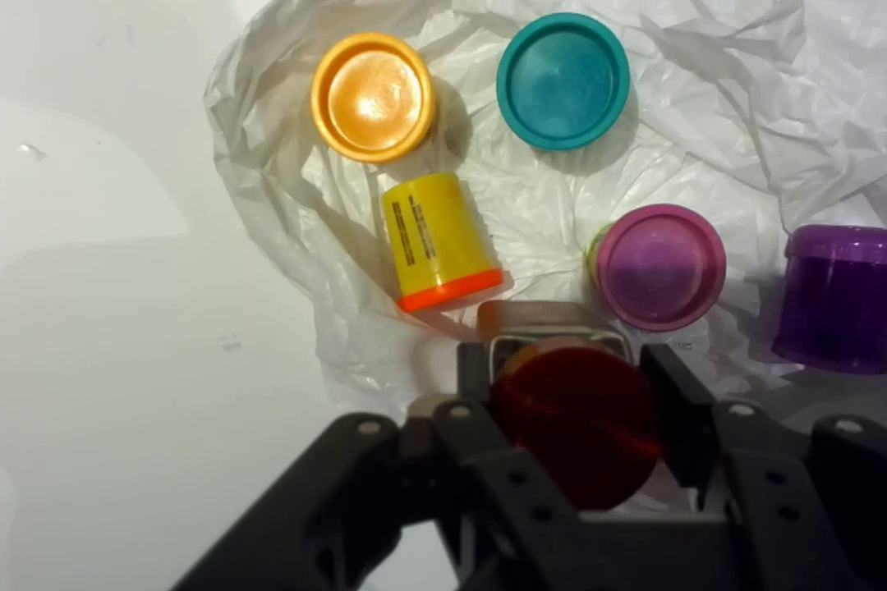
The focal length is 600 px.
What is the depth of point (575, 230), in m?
0.29
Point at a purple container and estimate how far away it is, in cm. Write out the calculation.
Location: (847, 299)
Edges: (835, 371), (855, 226)
Size in the image = √((855 − 835)² + (371 − 226)²) = 146 px
Physical size ≈ 6.1 cm
Distance = focal length × physical size ÷ size in the image = 600 × 6.1 ÷ 146 = 25.1 cm
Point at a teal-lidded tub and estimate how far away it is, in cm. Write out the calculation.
Location: (562, 81)
Edges: (497, 82), (629, 82)
Size in the image = 629 − 497 = 132 px
Physical size ≈ 5.0 cm
Distance = focal length × physical size ÷ size in the image = 600 × 5.0 ÷ 132 = 22.7 cm
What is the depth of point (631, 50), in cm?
25.9
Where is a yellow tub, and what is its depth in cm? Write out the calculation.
Location: (441, 239)
Edges: (392, 254), (483, 231)
Size in the image = √((483 − 392)² + (254 − 231)²) = 94 px
Physical size ≈ 4.2 cm
Distance = focal length × physical size ÷ size in the image = 600 × 4.2 ÷ 94 = 26.8 cm
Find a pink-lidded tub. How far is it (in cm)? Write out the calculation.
Location: (659, 267)
Edges: (615, 315), (704, 219)
Size in the image = √((704 − 615)² + (315 − 219)²) = 131 px
Physical size ≈ 5.1 cm
Distance = focal length × physical size ÷ size in the image = 600 × 5.1 ÷ 131 = 23.4 cm
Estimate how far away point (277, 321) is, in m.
0.33
